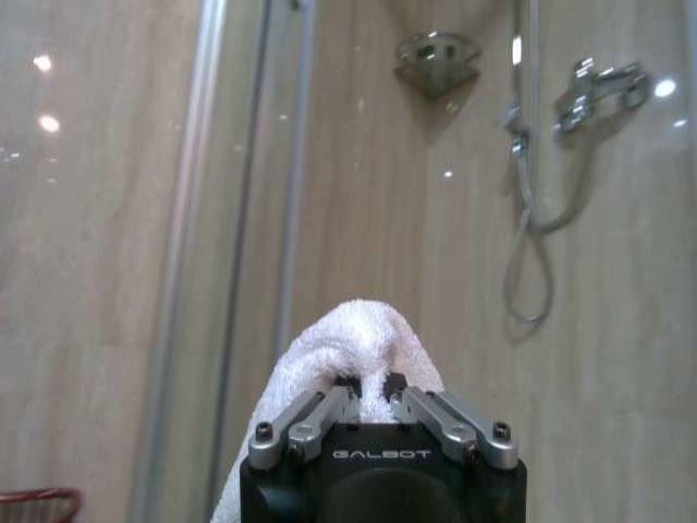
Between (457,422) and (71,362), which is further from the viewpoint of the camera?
(71,362)

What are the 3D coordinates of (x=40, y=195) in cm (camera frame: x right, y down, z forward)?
(-51.4, -8.6, 57.9)

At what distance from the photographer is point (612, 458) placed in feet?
2.21

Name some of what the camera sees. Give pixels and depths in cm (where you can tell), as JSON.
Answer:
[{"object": "towel", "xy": [349, 343], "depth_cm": 19.6}, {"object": "hamper", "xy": [38, 505]}, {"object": "glass door", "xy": [208, 251]}]

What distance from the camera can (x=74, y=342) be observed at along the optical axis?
586mm

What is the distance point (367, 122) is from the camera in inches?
37.72

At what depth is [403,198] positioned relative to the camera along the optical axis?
1016 millimetres

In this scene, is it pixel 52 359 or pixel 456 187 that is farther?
pixel 456 187

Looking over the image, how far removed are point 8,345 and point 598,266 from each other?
3.521 ft

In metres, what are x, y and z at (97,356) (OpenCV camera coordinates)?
(-0.437, 0.118, 0.600)

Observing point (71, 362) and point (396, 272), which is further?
point (396, 272)

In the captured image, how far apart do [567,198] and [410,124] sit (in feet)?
1.50

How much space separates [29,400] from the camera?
0.56m

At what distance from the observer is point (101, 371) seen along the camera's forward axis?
0.60 m

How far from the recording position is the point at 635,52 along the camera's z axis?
71.9 cm

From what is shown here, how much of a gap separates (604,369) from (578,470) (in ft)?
0.53

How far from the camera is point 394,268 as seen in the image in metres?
0.98

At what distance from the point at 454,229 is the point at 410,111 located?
299 mm
